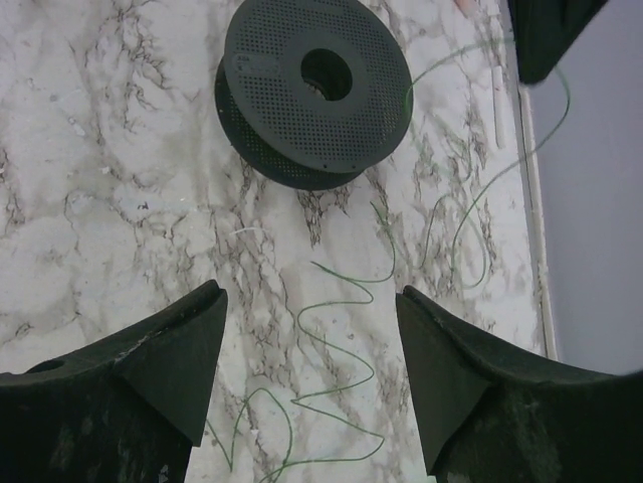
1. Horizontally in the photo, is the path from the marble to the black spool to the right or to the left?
right
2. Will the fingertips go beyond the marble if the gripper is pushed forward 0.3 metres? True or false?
true
